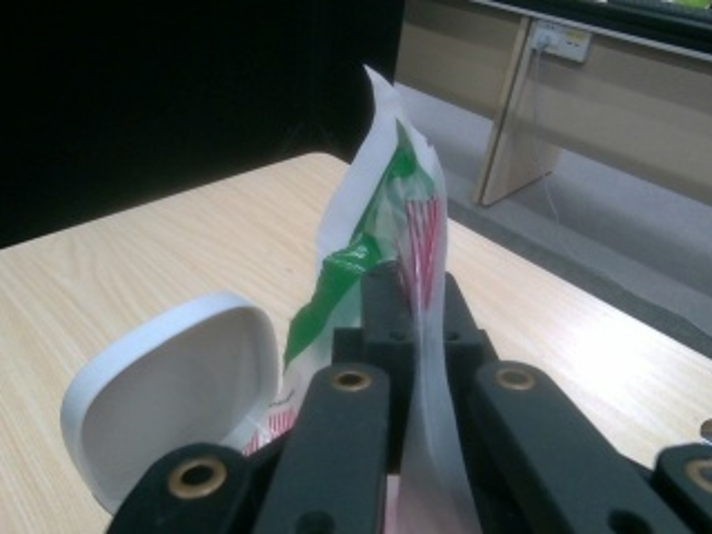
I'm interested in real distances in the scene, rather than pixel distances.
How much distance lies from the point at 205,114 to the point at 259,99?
135 millimetres

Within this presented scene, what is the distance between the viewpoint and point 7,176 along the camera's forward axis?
0.653 m

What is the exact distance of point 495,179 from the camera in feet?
6.008

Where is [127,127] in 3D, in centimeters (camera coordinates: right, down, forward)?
(-36.2, -22.1, 76.4)

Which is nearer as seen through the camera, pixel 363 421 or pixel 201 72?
pixel 363 421

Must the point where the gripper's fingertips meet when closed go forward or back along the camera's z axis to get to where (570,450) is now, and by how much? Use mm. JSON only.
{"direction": "back", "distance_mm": 56}

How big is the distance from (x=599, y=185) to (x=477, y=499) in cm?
242.8

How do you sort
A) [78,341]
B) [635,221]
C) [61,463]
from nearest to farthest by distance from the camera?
1. [61,463]
2. [78,341]
3. [635,221]

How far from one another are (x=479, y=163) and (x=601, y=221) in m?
0.558

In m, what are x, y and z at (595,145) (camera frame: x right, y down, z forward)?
(0.765, -0.388, 1.539)

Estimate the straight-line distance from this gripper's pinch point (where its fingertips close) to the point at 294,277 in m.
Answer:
0.342

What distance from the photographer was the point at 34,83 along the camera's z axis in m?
0.630

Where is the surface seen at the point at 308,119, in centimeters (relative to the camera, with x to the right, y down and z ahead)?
(-11.2, -34.6, 113.1)

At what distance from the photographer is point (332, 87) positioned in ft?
3.806

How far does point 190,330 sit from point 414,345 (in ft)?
0.290

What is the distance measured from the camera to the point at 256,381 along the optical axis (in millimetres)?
197

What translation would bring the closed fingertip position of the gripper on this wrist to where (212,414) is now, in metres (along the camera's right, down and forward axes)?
(-0.063, 0.047, 0.070)

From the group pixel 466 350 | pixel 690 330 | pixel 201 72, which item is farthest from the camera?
pixel 690 330

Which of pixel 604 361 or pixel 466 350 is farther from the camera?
pixel 604 361

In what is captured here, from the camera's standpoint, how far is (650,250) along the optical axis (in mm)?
1823

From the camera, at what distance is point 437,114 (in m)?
2.428

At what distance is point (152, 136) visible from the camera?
2.650 feet

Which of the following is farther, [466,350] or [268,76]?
[268,76]

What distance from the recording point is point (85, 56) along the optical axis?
67.0 centimetres

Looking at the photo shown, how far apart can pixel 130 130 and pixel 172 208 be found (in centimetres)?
34.2

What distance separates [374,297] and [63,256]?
430 millimetres

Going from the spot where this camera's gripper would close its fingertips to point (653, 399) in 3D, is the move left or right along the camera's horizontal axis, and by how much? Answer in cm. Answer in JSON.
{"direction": "right", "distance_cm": 22.3}
